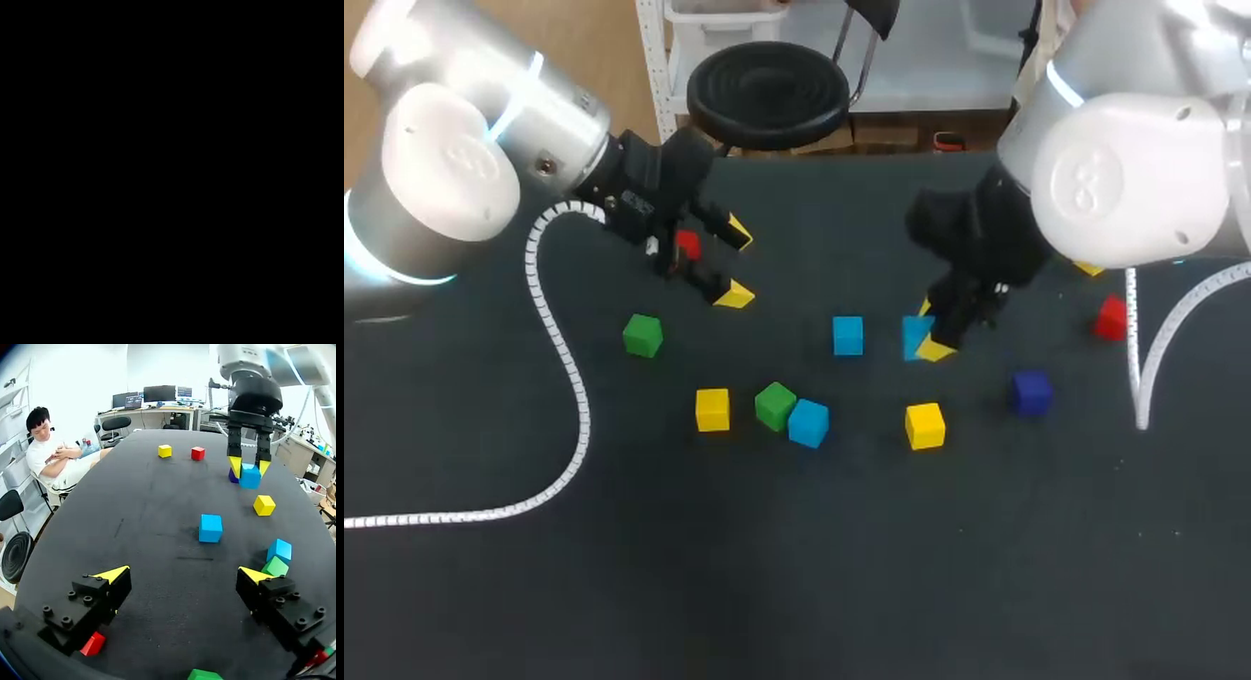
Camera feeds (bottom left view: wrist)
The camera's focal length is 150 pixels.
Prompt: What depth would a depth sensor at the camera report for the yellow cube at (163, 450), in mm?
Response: 408

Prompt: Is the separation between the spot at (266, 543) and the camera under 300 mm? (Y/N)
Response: Y.

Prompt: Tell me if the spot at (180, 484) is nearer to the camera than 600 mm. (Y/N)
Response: Y.

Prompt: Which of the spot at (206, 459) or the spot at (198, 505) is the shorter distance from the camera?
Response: spot at (198, 505)

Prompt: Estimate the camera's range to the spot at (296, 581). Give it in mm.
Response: 147

